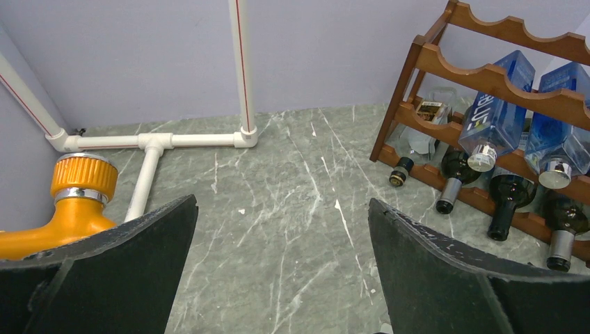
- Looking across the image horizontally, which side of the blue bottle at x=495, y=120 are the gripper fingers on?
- left
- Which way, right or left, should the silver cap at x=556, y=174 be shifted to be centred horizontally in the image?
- left
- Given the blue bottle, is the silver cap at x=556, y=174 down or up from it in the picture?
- down
